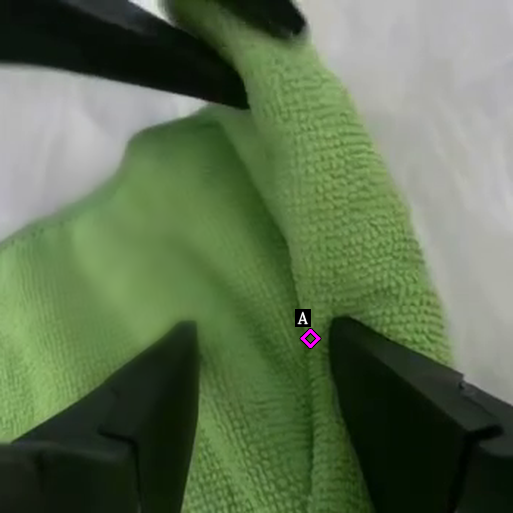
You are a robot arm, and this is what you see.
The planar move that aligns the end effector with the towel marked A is 0.009m right and 0.004m up.
